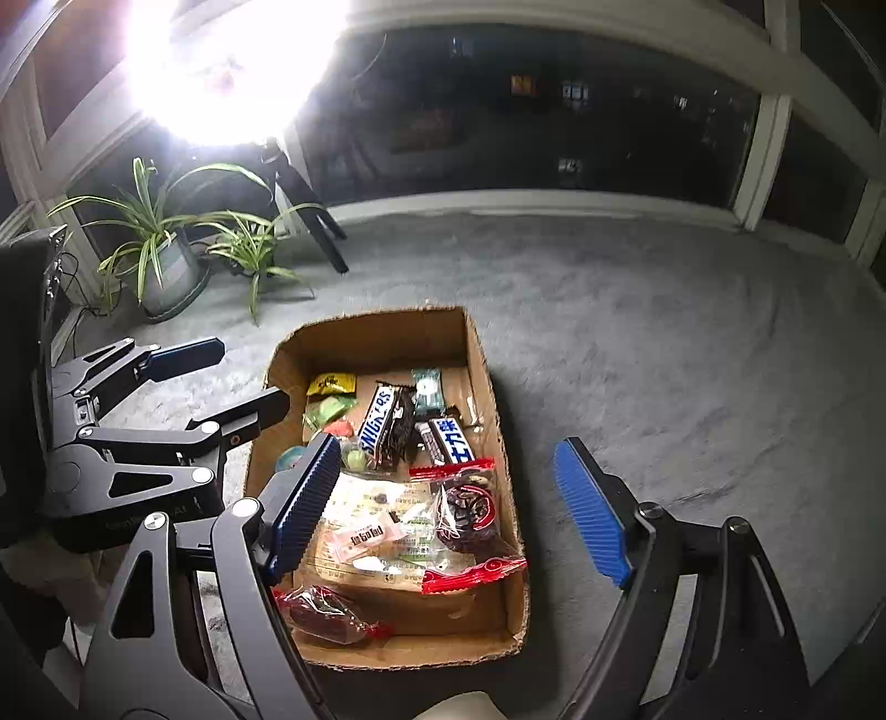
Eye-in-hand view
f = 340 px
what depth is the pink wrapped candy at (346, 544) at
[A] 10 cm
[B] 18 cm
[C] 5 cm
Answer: B
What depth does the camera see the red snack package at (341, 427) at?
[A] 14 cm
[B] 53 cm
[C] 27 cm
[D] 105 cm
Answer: C
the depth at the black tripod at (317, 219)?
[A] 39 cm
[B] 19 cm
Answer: A
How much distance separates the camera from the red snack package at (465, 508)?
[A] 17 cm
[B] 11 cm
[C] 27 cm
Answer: A
